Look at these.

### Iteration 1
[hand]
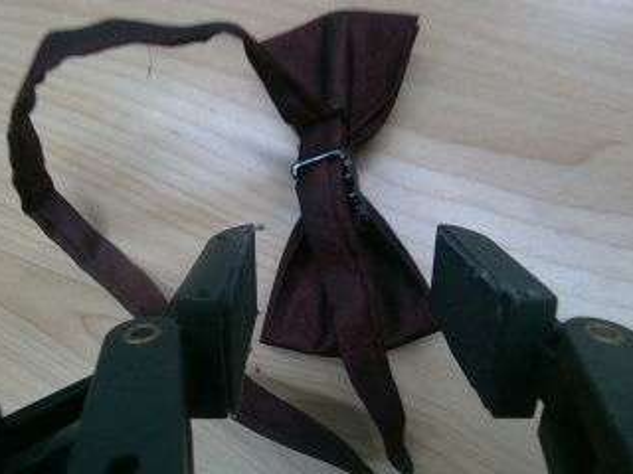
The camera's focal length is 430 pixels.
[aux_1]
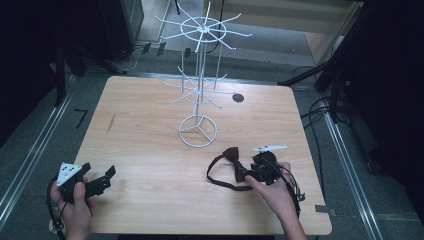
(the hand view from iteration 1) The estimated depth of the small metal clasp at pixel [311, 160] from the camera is 0.12 meters.

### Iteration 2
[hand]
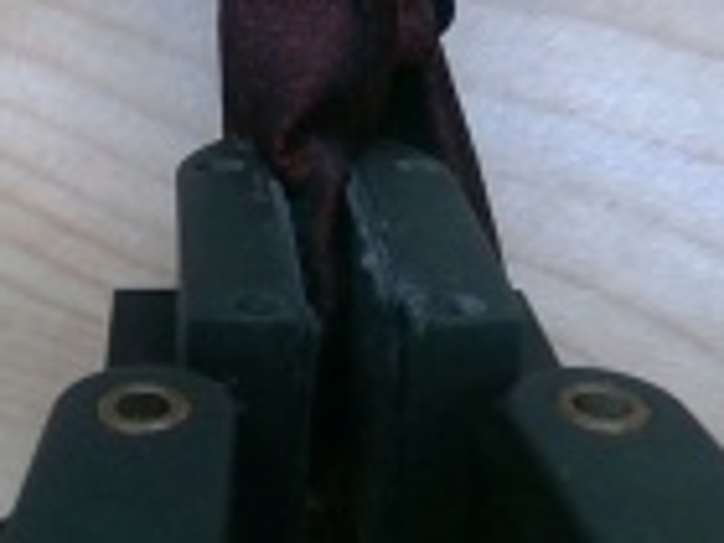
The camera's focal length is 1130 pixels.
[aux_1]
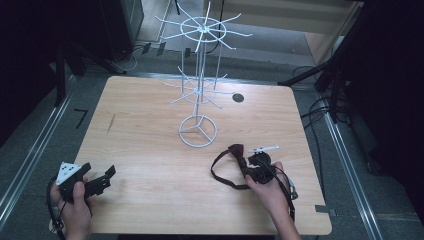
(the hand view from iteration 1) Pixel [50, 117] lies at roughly 0.19 meters from the camera.
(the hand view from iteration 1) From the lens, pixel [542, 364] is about 0.07 meters away.
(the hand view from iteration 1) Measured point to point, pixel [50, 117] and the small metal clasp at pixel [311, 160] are 0.14 meters apart.
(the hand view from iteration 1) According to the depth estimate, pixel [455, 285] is 0.09 meters from the camera.
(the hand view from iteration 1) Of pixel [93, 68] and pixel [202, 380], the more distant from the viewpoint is pixel [93, 68].
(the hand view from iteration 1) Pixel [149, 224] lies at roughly 0.17 meters from the camera.
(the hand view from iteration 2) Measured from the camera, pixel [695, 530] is 0.07 meters away.
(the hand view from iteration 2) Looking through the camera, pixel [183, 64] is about 0.12 meters away.
